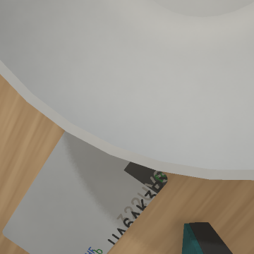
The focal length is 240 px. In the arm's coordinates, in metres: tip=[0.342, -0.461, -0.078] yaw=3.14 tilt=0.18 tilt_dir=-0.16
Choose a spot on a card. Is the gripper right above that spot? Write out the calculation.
Card: at (81, 200)
Where the gripper would land: (97, 222)
Offset right in the image ≈ -0.009 m
Offset up in the image ≈ 0.012 m
Image right, in the arm's axes = (cos(yaw), sin(yaw)) = (cos(3.14), sin(3.14)) = (-1.000, 0.002)
Image up, in the arm's axes = (-sin(yaw), cos(yaw)) = (-0.002, -1.000)
Move = offset right × image right + offset up × image up = -0.009 × (-1.000, 0.002) + 0.012 × (-0.002, -1.000) = (0.009, -0.012) m
Goal = tip + move = (0.342, -0.461) + (0.009, -0.012) = (0.351, -0.473) m
Distance to move = √(0.009² + (-0.012)²) = 0.015 m
Lined up (within 0.02 m)? 0.015 < 0.02, so yes
